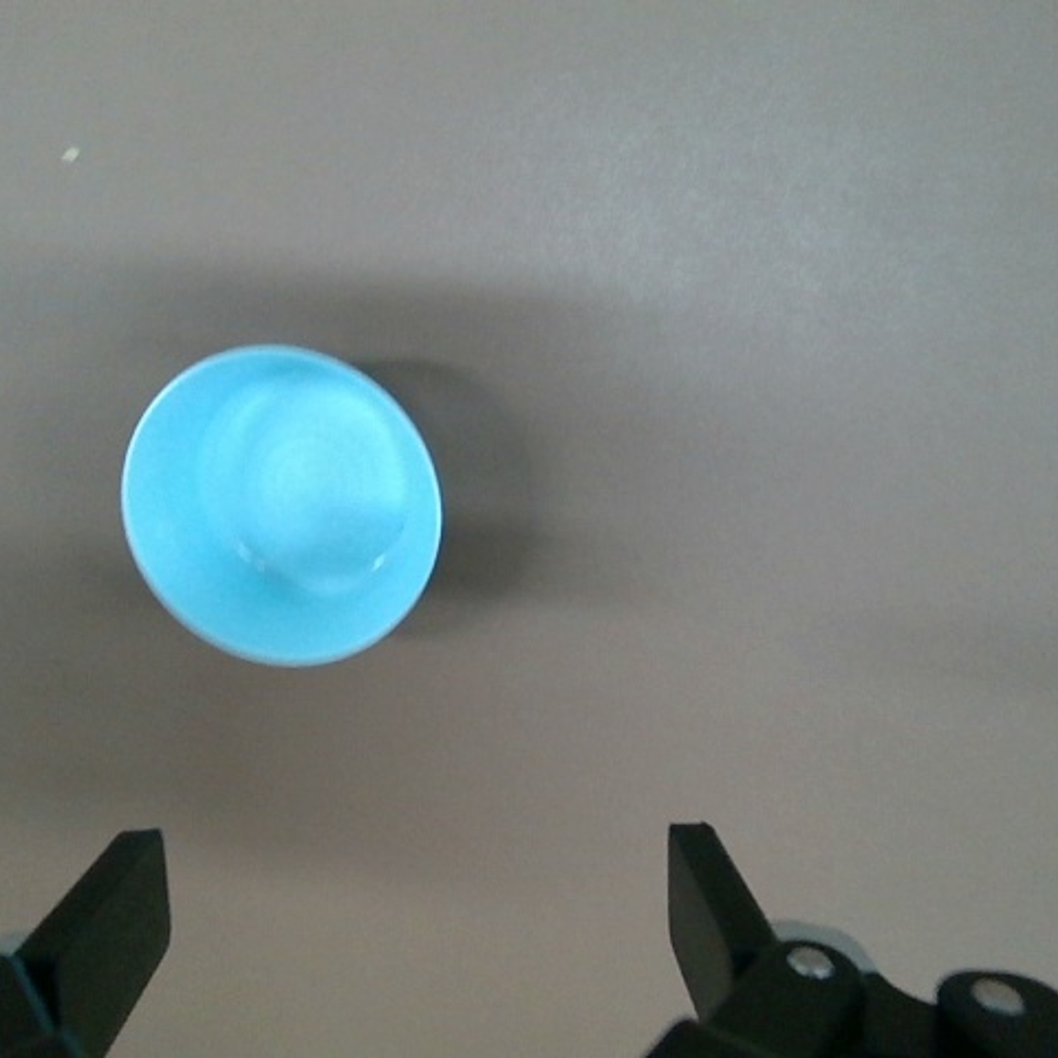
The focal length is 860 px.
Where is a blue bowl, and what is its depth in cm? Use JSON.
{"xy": [281, 490], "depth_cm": 36.2}
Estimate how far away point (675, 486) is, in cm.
34.8
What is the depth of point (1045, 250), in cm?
31.2
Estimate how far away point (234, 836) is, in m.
0.414
